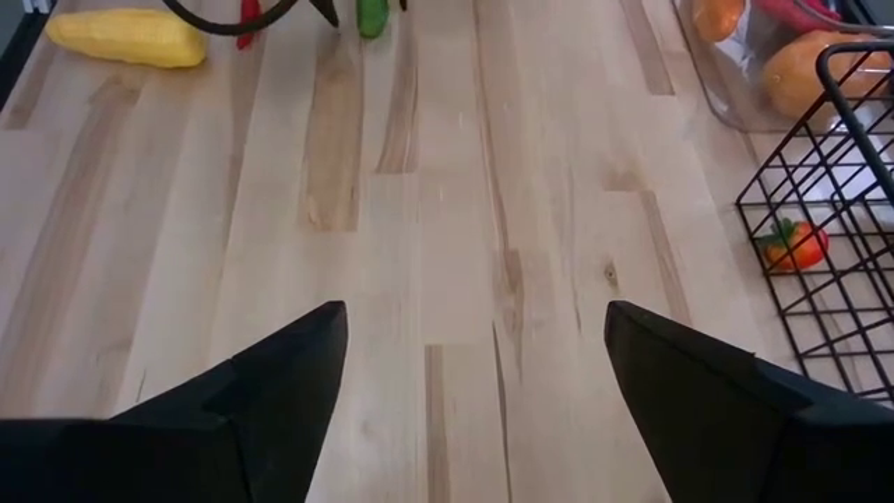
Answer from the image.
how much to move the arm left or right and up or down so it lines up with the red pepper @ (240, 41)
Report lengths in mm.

185 millimeters to the left, 86 millimeters up

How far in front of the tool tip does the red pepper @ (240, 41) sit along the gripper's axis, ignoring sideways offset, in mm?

about 328 millimeters

